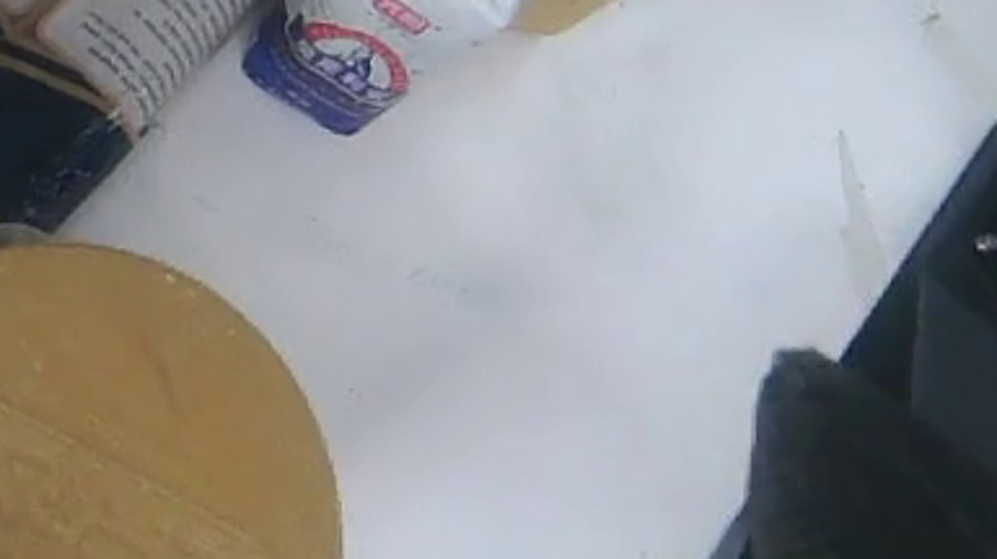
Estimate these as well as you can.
[INFO] end effector lateral offset to the jar lid at (102, 498) (cm): left 3.7
[INFO] fingertip plane to the jar lid at (102, 498) (cm): 6.0
